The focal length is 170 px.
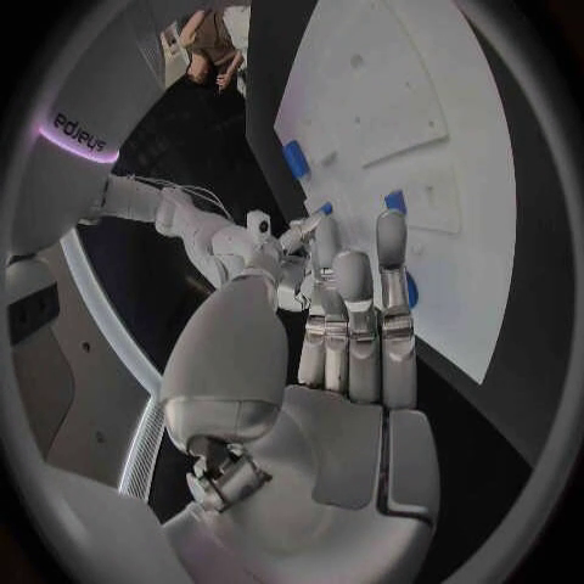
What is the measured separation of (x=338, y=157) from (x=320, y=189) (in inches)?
3.57

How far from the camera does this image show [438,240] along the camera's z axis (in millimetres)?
123

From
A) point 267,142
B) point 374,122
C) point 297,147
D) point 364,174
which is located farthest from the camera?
point 267,142

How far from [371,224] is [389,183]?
0.066 metres

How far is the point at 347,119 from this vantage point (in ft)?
0.471

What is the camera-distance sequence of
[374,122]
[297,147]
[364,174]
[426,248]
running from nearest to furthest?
1. [374,122]
2. [426,248]
3. [364,174]
4. [297,147]

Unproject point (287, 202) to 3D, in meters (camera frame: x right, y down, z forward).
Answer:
(-0.022, -0.238, 0.520)

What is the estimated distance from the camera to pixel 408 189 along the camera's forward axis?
128 millimetres

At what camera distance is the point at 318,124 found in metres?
0.187

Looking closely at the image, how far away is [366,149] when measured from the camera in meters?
0.145

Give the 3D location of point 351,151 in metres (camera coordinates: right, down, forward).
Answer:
(0.070, -0.139, 0.170)

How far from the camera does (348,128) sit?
0.493ft

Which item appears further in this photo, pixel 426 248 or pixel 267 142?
pixel 267 142

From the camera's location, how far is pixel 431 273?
0.149 meters

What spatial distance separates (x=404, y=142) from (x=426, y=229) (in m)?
0.071

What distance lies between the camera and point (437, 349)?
0.183 meters

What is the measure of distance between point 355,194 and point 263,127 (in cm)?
33.8

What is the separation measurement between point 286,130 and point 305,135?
0.078 m

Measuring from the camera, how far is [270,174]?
526 mm

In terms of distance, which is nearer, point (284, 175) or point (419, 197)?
point (419, 197)

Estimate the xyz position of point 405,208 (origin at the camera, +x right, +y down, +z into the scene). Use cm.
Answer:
(11.5, -6.9, 14.0)

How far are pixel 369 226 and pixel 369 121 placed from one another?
119 mm

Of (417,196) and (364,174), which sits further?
(364,174)
